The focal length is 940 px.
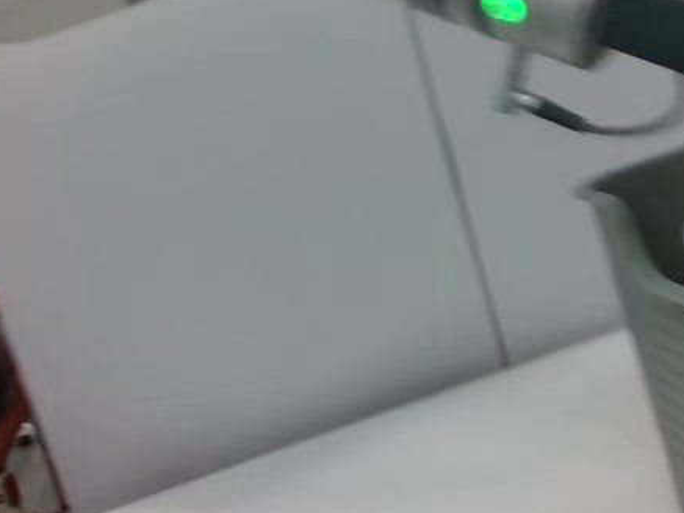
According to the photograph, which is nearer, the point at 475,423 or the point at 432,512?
the point at 432,512

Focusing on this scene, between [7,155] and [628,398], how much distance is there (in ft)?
1.665

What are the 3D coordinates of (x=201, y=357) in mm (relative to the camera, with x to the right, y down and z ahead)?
(-118, 85, 798)

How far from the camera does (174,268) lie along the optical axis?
30.80 inches

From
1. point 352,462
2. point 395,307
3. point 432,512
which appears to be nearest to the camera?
point 432,512

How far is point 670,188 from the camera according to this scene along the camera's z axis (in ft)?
1.721

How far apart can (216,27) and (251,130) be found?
0.087 metres

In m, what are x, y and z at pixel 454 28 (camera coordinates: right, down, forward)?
(0.095, -0.191, 0.790)

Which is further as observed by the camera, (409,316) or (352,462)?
(409,316)

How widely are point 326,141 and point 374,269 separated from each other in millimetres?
119

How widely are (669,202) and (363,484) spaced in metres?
0.297

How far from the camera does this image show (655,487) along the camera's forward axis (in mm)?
572

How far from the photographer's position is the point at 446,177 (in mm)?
815

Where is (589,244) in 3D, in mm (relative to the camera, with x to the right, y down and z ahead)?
(221, -11, 851)

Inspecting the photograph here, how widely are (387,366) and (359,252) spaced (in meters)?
0.106

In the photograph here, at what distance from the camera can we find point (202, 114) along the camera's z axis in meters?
0.764

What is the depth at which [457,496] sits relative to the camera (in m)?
0.625

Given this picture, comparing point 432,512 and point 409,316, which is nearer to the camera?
point 432,512

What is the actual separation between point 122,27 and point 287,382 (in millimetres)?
323

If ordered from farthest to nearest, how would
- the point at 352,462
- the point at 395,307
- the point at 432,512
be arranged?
the point at 395,307
the point at 352,462
the point at 432,512

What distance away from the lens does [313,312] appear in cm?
81.3

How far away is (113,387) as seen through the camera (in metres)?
0.788

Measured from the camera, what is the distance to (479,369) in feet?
2.796
